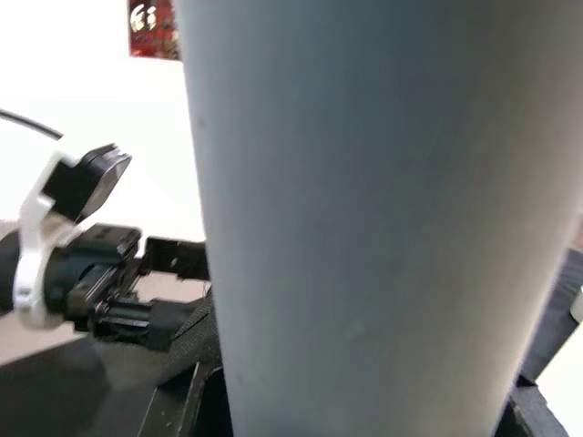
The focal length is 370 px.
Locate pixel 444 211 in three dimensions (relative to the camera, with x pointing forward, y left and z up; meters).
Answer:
(0.039, -0.016, 0.000)

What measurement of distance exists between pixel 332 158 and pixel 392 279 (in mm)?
16

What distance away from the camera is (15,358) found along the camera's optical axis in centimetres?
27.9

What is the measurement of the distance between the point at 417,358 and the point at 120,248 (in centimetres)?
19.3

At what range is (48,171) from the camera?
176mm

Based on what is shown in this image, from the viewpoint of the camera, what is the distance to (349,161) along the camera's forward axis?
3.8cm

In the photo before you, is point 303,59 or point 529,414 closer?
point 303,59

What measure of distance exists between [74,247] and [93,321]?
0.134 feet

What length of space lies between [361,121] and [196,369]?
0.051 m

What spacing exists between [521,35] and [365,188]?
19 mm

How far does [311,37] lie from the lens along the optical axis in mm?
35

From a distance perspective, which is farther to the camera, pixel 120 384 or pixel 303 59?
pixel 120 384

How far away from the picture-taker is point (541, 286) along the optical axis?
0.159 feet

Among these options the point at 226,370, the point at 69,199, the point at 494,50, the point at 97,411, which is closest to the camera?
the point at 494,50

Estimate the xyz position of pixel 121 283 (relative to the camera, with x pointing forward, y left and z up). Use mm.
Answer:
(217, 100, -40)

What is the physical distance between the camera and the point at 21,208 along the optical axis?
0.606 ft

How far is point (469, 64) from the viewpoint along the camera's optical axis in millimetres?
34

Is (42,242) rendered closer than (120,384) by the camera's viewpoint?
Yes

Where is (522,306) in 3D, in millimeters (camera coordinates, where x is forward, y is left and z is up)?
(48, -30, -12)

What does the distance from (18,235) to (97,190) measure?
5.7cm

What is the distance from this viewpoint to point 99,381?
27.4cm

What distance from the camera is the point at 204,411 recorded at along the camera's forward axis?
6.1cm

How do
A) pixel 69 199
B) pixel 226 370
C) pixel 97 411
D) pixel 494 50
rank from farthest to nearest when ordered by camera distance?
pixel 97 411
pixel 69 199
pixel 226 370
pixel 494 50
